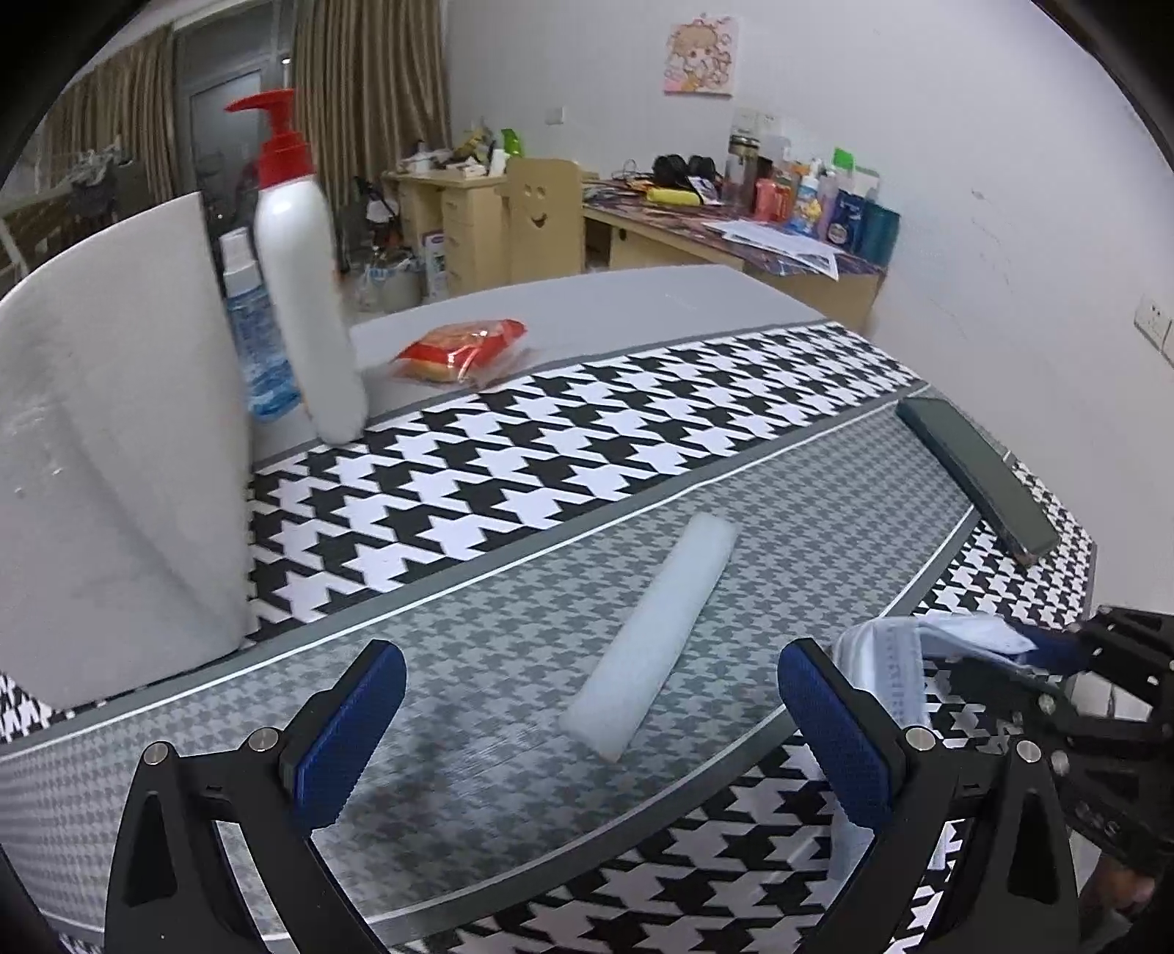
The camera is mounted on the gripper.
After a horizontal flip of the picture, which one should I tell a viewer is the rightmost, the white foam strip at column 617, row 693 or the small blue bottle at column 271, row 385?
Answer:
the small blue bottle
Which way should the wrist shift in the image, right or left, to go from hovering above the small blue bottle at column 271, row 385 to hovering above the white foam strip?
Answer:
right
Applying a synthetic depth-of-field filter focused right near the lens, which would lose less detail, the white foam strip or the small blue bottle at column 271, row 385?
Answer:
the white foam strip
